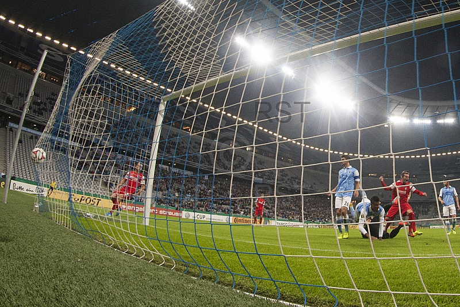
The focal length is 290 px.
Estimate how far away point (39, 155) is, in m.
5.199
